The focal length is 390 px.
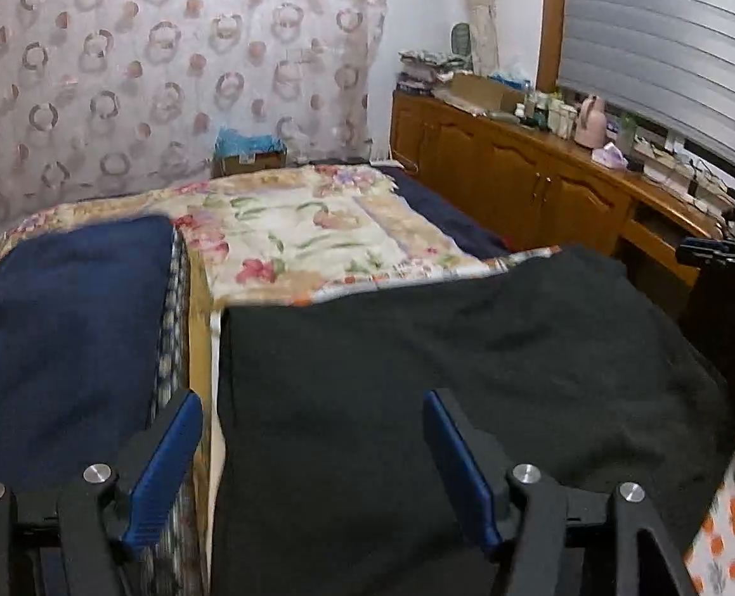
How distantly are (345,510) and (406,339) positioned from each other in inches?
6.08

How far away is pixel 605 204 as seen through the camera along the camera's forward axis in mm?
1186

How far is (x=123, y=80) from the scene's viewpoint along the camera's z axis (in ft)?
4.557

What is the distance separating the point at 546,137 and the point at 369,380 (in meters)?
1.622

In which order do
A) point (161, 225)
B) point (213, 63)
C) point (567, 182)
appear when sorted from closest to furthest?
1. point (161, 225)
2. point (567, 182)
3. point (213, 63)

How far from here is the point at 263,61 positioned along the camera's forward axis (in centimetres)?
167.0

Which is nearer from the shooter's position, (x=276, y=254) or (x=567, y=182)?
(x=276, y=254)

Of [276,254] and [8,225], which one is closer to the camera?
[276,254]

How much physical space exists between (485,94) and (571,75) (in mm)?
503

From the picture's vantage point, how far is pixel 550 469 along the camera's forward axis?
0.765 ft

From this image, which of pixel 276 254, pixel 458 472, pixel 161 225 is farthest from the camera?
pixel 276 254

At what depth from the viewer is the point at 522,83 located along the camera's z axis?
1.689m

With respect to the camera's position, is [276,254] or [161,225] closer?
[161,225]

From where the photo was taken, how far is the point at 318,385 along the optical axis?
0.258 meters

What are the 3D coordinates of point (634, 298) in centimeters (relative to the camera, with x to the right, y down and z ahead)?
(33.8, 0.0, 40.9)

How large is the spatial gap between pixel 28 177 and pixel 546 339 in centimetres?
223.3

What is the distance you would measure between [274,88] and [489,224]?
49.91 inches

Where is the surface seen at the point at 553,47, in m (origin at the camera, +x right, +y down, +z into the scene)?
(1.005, -1.258, 1.535)

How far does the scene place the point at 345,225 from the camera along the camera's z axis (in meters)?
1.062

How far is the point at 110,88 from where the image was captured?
4.516 feet

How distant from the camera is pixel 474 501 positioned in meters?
0.072

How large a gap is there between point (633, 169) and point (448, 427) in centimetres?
169.5

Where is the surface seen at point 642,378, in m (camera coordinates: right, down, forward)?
(0.274, 0.076, 0.310)
